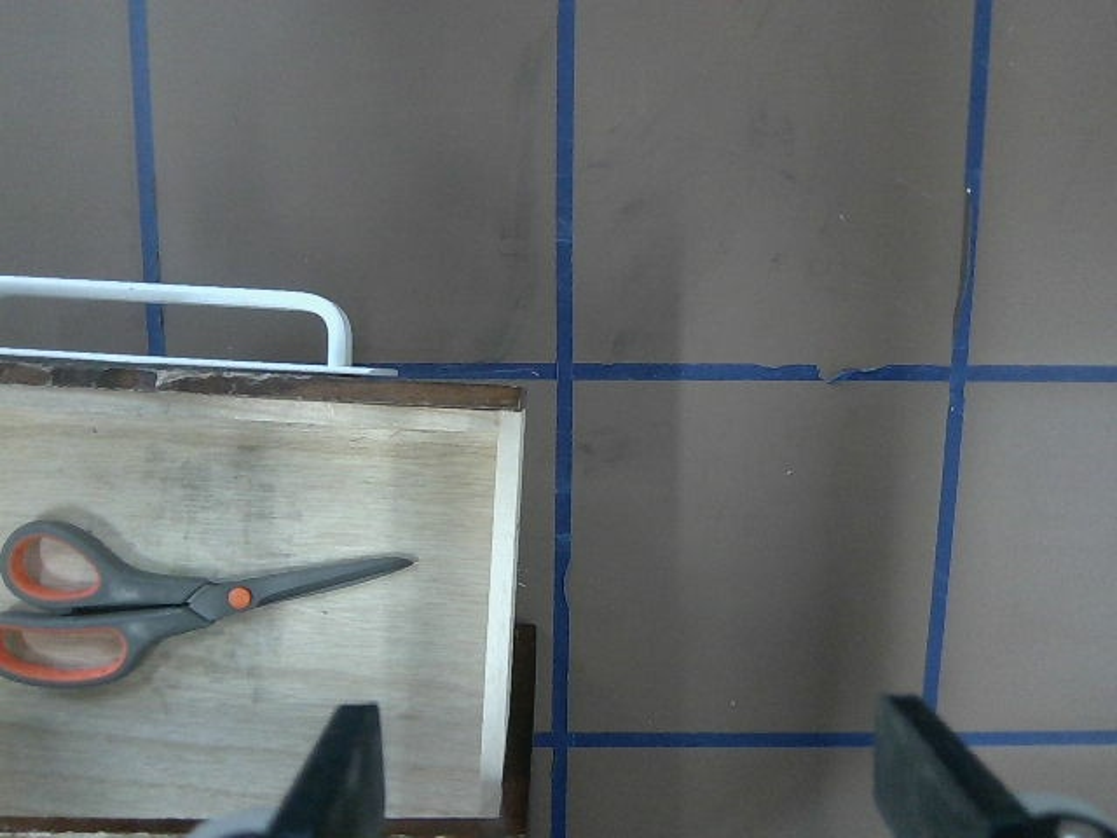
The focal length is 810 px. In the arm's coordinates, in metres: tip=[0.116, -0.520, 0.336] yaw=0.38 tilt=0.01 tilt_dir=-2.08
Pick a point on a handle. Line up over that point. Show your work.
Handle: at (47, 650)
Where the gripper would land: (586, 460)
Offset right in the picture ≈ -0.250 m
Offset up in the picture ≈ -0.064 m
Picture right, in the arm's axes = (cos(yaw), sin(yaw)) = (cos(0.38), sin(0.38)) = (0.929, 0.371)
Picture up, in the arm's axes = (-sin(yaw), cos(yaw)) = (-0.371, 0.929)
Move = offset right · picture right + offset up · picture up = -0.250 · (0.929, 0.371) + (-0.064) · (-0.371, 0.929) = (-0.209, -0.152) m
Goal = tip + move = (0.116, -0.520) + (-0.209, -0.152) = (-0.093, -0.672) m
Length of the move = √((-0.209)² + (-0.152)²) = 0.258 m
Lined up to begin with (within 0.02 m)? 0.258 ≥ 0.02, so no
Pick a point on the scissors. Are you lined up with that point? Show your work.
Scissors: at (114, 610)
Where the gripper would land: (586, 460)
Offset right in the picture ≈ -0.218 m
Offset up in the picture ≈ -0.044 m
Picture right, in the arm's axes = (cos(yaw), sin(yaw)) = (cos(0.38), sin(0.38)) = (0.929, 0.371)
Picture up, in the arm's axes = (-sin(yaw), cos(yaw)) = (-0.371, 0.929)
Move = offset right · picture right + offset up · picture up = -0.218 · (0.929, 0.371) + (-0.044) · (-0.371, 0.929) = (-0.186, -0.122) m
Goal = tip + move = (0.116, -0.520) + (-0.186, -0.122) = (-0.070, -0.642) m
Length of the move = √((-0.186)² + (-0.122)²) = 0.222 m
Lined up (within 0.02 m)? 0.222 ≥ 0.02, so no
